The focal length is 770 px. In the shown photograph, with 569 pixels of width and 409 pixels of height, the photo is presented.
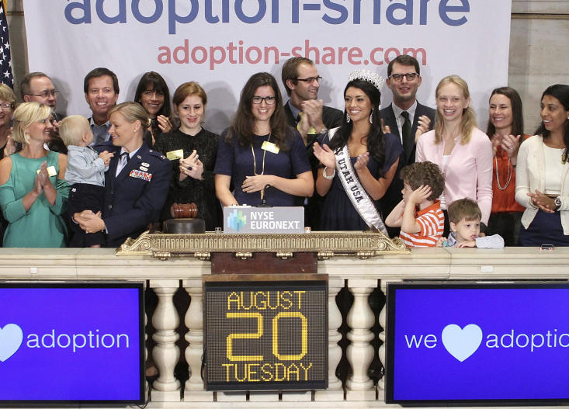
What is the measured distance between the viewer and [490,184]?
18.3 ft

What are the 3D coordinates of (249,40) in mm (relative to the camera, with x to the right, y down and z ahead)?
(-306, -1435, 6739)

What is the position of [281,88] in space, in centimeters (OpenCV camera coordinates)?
(-3, -102, 673)

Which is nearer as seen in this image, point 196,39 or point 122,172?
point 122,172

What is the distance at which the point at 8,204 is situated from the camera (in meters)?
5.10

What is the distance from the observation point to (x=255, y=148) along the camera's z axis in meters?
5.43

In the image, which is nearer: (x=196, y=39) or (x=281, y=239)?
(x=281, y=239)

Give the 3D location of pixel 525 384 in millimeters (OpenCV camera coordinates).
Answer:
(1327, 993, 4347)

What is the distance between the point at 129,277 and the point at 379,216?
6.27 feet

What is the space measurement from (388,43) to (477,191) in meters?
1.82

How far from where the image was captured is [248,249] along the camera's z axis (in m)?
4.16

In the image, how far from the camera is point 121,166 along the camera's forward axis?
17.1 ft

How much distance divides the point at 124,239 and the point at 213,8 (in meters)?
2.49

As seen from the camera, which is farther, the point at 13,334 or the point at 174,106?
the point at 174,106

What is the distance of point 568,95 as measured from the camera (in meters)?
5.24

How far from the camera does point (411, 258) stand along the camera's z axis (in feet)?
14.0

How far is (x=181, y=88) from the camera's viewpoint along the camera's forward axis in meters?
5.62

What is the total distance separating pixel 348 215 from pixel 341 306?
0.87 metres

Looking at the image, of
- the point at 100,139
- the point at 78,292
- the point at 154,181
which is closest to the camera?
the point at 78,292

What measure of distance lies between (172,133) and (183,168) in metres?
0.42

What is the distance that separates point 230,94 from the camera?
6.82 metres

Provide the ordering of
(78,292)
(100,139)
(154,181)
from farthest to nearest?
(100,139) → (154,181) → (78,292)

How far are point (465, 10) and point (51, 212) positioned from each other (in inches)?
153
